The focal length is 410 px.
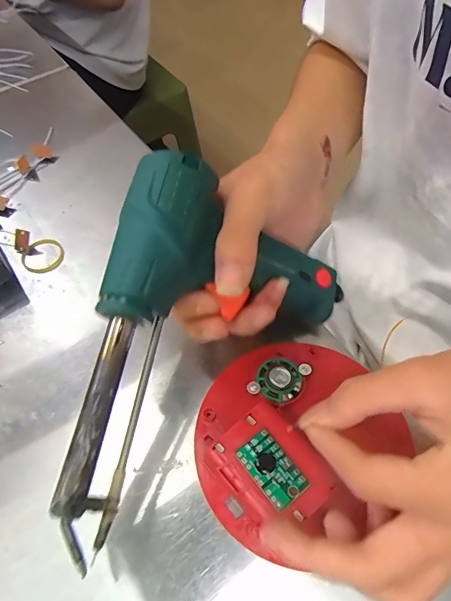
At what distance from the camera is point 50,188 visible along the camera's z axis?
0.361 m

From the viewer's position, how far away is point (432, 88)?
253 mm

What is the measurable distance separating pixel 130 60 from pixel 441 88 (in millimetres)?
679

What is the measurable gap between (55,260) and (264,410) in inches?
7.69

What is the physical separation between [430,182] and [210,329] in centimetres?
20.8

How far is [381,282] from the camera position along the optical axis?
35.4 centimetres

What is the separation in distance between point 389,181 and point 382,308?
10.6 cm

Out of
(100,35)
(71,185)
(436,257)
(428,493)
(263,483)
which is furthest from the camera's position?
(100,35)

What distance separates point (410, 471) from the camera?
167 mm

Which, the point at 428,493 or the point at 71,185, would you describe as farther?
the point at 71,185

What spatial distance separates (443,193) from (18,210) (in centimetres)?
33.3

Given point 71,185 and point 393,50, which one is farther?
point 71,185

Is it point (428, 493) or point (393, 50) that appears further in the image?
point (393, 50)

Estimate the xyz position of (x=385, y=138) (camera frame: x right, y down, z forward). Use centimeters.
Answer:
(12.3, -12.5, 31.8)

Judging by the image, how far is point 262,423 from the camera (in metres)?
0.230

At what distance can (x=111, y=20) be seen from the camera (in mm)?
704

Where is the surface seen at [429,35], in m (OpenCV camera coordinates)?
(0.119, -0.155, 0.241)

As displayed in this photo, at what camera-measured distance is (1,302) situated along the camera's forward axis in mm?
296

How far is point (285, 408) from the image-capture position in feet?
0.824

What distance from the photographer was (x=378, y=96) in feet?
0.979

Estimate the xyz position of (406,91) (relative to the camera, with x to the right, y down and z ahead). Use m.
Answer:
(0.124, -0.144, 0.284)

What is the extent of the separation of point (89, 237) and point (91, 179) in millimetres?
75

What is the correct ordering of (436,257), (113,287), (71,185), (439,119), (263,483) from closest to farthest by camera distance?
(113,287)
(263,483)
(439,119)
(436,257)
(71,185)
